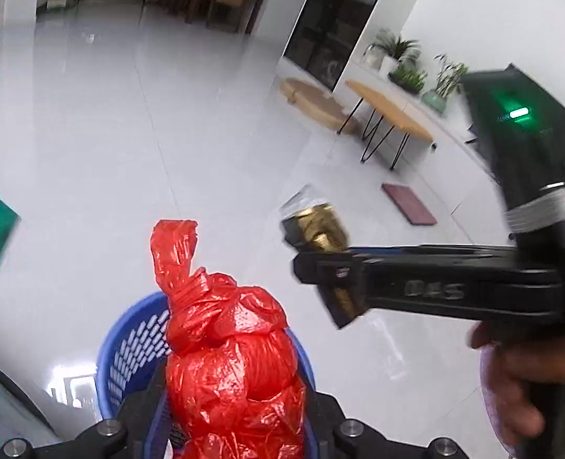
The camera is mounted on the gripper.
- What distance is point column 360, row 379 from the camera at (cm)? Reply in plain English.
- Roughly 69 cm.
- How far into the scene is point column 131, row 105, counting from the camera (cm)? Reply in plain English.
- Roughly 116 cm from the viewpoint.
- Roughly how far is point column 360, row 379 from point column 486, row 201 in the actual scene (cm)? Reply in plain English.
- It's about 118 cm.
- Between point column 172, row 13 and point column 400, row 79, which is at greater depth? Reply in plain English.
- point column 172, row 13
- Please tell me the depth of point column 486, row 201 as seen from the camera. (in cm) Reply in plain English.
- About 136 cm.
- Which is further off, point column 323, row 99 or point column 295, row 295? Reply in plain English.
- My answer is point column 323, row 99.
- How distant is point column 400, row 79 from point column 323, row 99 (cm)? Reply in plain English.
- Looks like 52 cm.
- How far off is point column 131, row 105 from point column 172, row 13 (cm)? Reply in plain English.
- approx 312 cm
